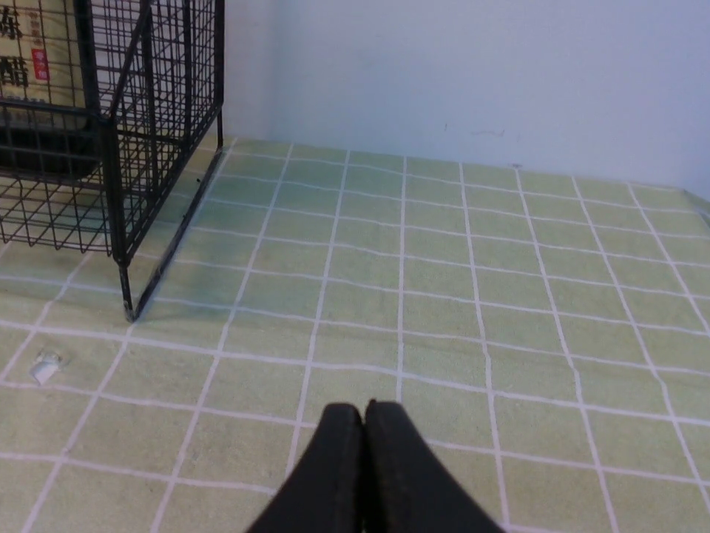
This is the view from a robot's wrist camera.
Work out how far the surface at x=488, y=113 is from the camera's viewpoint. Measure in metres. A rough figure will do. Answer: 0.56 metres
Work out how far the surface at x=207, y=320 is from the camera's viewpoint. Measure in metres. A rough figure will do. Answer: 0.37 metres
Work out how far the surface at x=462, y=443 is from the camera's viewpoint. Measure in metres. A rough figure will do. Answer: 0.32 metres
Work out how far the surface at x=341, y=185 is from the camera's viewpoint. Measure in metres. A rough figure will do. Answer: 0.53 metres
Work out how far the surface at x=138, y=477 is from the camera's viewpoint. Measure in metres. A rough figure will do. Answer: 0.28 metres
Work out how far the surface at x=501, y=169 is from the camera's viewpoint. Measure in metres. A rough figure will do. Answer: 0.58 metres
